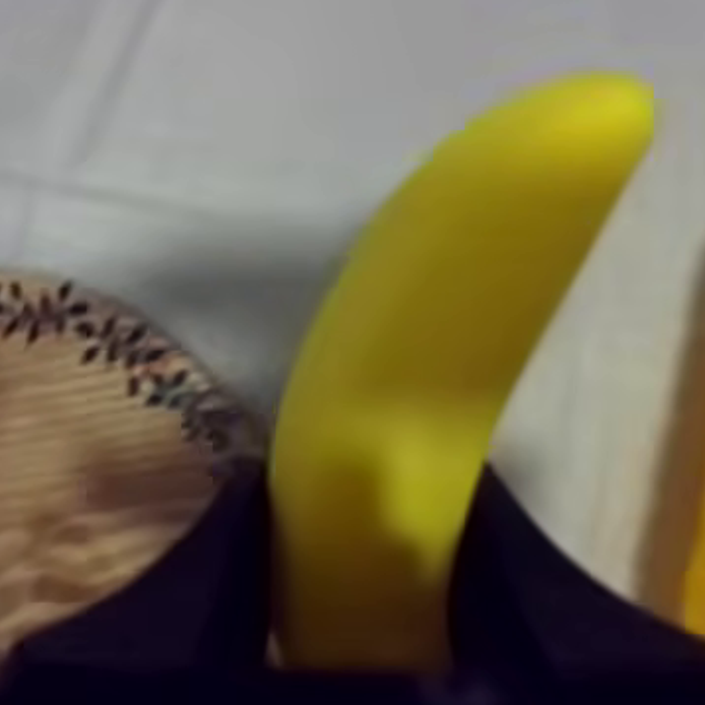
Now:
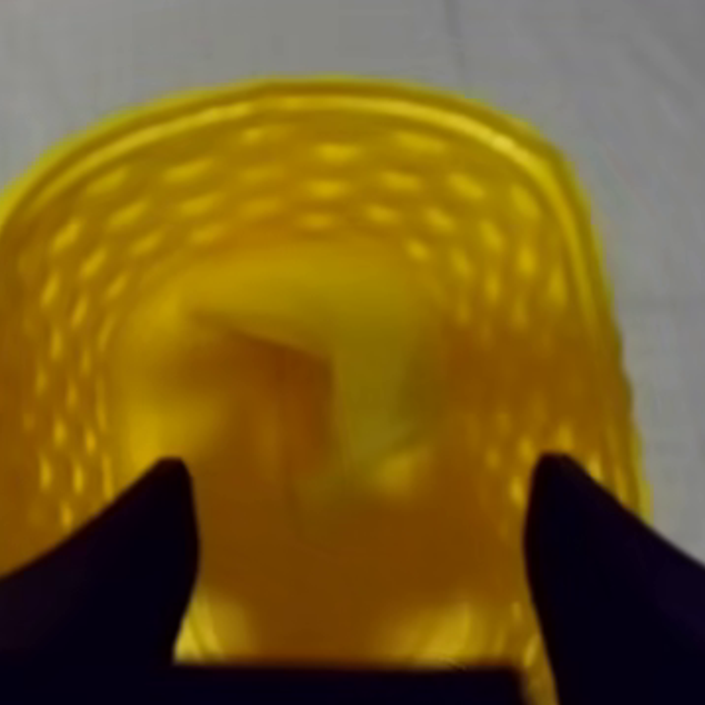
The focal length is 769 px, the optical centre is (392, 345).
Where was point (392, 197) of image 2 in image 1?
out of view
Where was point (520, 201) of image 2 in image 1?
out of view
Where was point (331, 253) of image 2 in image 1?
out of view
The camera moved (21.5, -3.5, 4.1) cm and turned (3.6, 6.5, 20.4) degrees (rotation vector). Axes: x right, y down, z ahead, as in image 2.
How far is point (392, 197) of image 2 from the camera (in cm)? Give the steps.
Match in image 1: out of view, so can't triangulate
Depth ≈ 27.2 cm
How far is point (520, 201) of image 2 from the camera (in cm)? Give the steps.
Match in image 1: out of view, so can't triangulate
Depth ≈ 24.2 cm
